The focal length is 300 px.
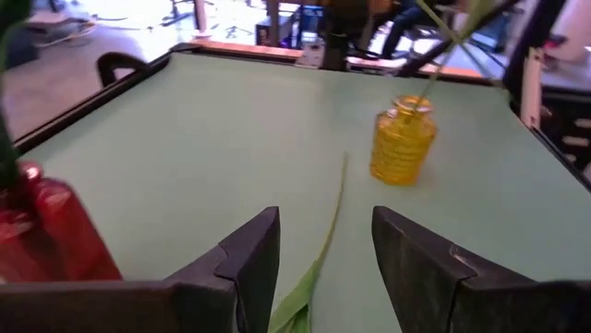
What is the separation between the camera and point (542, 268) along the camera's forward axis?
28.8cm

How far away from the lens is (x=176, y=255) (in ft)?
0.90

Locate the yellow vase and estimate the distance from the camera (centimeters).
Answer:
(401,143), 33.9 centimeters

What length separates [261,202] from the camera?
337 millimetres

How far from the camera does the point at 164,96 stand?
527 mm

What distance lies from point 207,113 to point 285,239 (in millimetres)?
284

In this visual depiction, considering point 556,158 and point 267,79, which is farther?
point 267,79

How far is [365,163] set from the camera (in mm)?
407

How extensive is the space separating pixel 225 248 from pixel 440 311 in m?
0.05

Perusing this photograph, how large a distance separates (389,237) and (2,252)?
0.653 feet

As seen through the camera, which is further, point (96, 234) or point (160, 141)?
point (160, 141)

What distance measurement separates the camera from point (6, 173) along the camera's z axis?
151 millimetres

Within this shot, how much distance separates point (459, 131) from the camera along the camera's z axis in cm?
49.1

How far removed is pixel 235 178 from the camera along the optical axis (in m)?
0.37

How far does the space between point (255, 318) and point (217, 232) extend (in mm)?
240

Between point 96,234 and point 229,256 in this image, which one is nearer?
point 229,256

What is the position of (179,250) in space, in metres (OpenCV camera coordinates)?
(-0.111, 0.075, 0.279)

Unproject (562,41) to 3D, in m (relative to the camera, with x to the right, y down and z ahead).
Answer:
(2.952, -1.432, 3.308)
